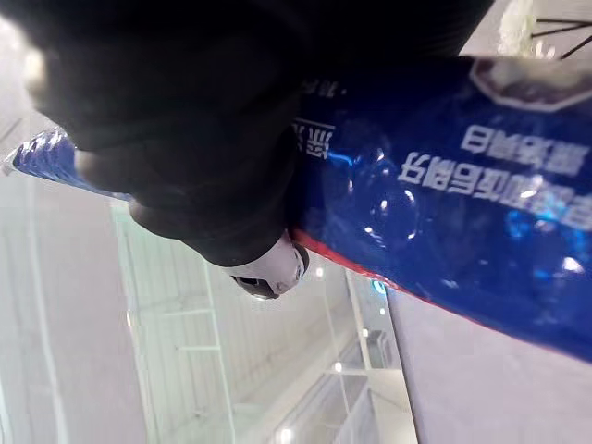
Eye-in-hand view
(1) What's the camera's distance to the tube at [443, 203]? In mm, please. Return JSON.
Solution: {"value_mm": 58}
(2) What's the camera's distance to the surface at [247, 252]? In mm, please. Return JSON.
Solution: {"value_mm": 73}
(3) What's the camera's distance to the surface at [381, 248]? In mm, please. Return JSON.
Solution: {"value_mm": 72}
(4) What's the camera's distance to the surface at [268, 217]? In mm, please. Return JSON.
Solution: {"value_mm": 70}
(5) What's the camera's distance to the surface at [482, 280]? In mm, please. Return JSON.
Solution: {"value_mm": 57}
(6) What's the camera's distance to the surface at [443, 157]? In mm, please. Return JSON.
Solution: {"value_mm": 57}
